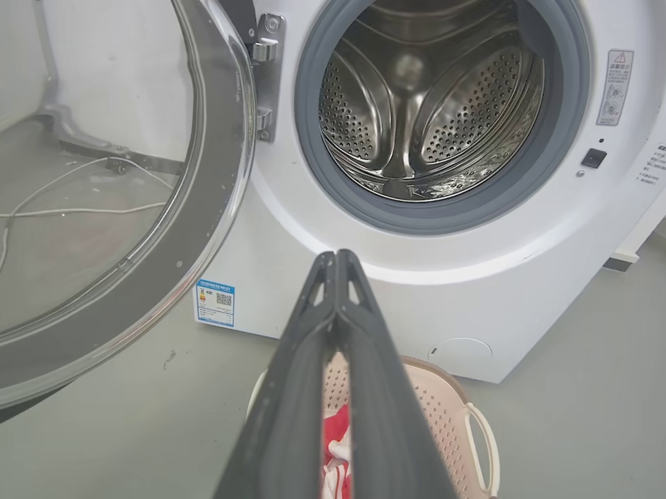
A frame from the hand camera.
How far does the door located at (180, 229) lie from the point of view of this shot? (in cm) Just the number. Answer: 32
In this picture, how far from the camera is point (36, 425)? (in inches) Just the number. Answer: 20
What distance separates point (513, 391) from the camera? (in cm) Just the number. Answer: 70
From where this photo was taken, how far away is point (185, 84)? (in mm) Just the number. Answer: 266
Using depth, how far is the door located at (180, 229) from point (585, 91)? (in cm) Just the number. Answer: 46
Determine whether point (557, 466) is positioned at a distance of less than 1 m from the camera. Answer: Yep.
